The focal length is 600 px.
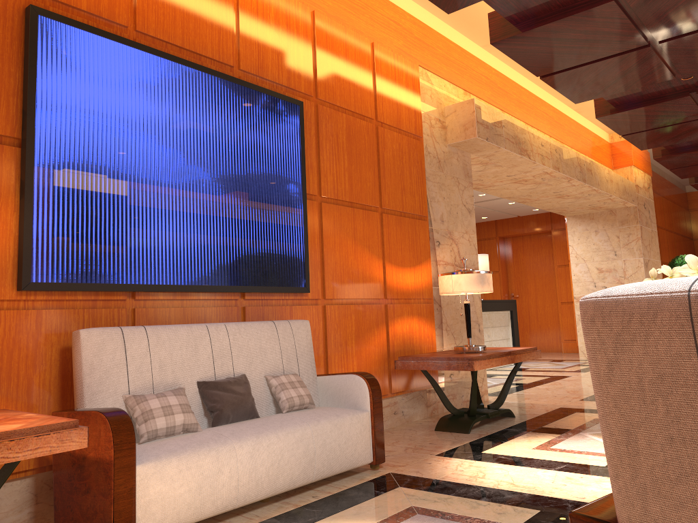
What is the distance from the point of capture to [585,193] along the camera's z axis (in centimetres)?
951

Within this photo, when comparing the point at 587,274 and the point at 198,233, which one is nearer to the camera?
the point at 198,233

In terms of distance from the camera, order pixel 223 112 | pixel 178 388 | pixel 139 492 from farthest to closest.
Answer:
pixel 223 112 > pixel 178 388 > pixel 139 492

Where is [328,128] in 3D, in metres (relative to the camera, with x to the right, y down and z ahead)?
(-0.17, -0.88, 4.88)

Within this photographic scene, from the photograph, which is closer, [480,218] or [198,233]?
[198,233]

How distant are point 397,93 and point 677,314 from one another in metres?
5.08

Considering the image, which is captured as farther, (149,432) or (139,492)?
(149,432)

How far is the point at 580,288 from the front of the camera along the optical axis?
453 inches

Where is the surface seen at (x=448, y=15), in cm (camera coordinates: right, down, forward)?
(109, -243, 662)

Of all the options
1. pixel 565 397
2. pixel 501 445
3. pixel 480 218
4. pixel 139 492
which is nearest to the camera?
pixel 139 492

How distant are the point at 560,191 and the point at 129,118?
7.40 meters

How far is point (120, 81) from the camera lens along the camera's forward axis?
135 inches

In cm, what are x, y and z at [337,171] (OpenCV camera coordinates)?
(-9, -54, 491)

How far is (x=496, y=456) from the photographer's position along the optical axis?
3922 mm

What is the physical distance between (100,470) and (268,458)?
834 mm

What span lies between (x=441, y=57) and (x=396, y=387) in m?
3.59

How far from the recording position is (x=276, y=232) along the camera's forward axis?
422 cm

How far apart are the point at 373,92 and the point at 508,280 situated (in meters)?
9.73

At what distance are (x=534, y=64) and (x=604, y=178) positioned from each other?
4452mm

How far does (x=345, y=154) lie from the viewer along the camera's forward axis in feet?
16.5

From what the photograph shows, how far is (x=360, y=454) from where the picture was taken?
11.7 ft

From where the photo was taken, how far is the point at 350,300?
4864 millimetres

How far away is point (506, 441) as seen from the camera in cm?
436
